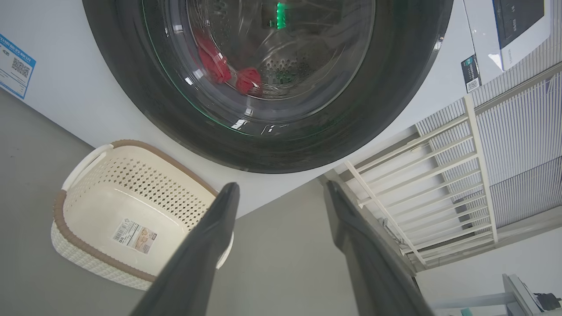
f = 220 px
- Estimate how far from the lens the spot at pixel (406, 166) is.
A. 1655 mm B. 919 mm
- A. 1655 mm
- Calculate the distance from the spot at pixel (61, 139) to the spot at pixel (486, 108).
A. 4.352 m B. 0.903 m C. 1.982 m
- C. 1.982 m
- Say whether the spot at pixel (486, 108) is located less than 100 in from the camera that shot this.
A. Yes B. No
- A. Yes
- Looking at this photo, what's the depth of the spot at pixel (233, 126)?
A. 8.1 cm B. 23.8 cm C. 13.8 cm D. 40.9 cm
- D. 40.9 cm
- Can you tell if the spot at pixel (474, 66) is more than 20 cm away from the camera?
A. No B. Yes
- B. Yes
